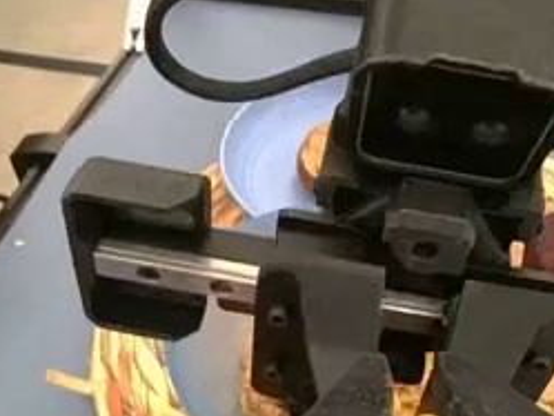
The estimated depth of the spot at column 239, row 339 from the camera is 39.4 cm.
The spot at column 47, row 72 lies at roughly 217.4 cm from the camera.
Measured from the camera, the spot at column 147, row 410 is 37.3 cm away.
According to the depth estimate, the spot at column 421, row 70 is 14.9 cm from the camera.
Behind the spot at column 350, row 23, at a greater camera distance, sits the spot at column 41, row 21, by 171.4 cm.
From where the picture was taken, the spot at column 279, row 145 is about 51.4 cm away.
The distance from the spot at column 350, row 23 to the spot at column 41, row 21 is 194.7 cm.
